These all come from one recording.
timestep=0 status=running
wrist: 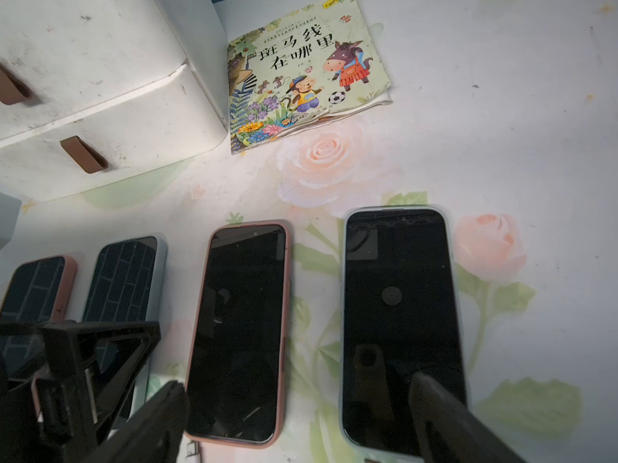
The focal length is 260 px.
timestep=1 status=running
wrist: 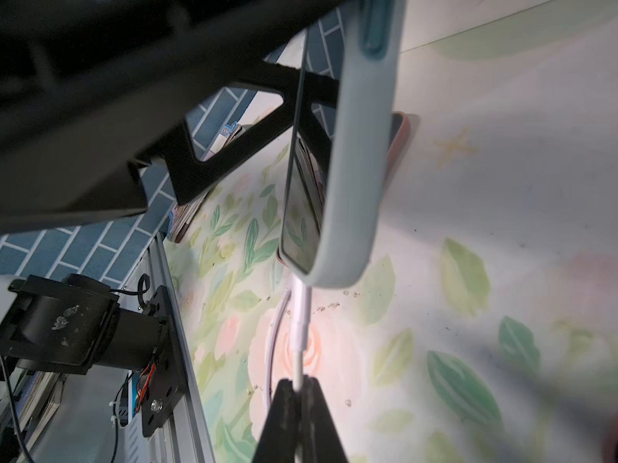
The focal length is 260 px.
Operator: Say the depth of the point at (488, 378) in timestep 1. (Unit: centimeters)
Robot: 12.6 cm
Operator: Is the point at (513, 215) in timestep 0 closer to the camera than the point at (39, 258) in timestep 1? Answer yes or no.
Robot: yes
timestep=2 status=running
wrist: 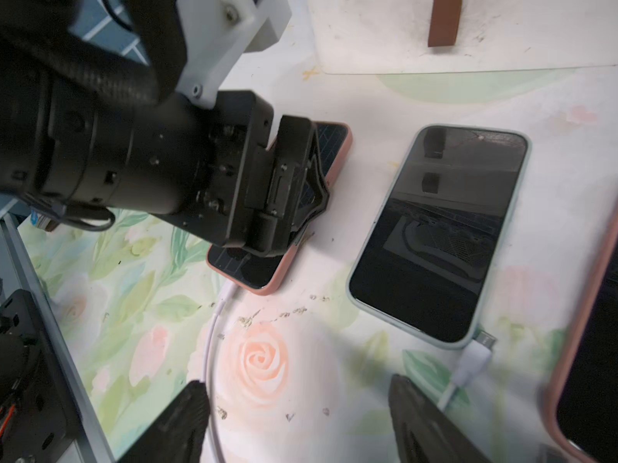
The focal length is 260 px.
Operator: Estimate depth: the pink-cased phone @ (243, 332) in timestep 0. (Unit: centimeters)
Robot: 19.3 cm
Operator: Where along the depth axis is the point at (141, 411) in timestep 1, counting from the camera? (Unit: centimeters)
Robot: 28.4 cm
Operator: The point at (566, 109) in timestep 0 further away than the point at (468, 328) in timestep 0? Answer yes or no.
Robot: yes
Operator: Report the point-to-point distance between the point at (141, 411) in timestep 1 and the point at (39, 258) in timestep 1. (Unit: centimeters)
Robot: 42.1 cm
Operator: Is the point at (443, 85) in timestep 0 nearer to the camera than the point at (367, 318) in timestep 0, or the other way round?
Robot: the point at (367, 318) in timestep 0
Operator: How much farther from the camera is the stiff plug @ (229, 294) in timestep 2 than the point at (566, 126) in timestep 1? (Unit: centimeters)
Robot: 5.3 cm
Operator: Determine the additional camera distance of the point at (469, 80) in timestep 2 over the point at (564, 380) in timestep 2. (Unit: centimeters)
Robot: 11.6 cm
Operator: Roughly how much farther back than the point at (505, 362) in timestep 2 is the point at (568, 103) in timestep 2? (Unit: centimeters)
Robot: 6.3 cm
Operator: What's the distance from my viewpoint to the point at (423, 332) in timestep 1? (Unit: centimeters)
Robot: 15.1 cm
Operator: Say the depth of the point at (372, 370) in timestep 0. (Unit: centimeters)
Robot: 16.8 cm
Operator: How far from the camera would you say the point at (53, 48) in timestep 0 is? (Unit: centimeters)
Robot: 18.1 cm
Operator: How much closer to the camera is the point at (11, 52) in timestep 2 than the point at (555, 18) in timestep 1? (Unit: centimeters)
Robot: 12.1 cm
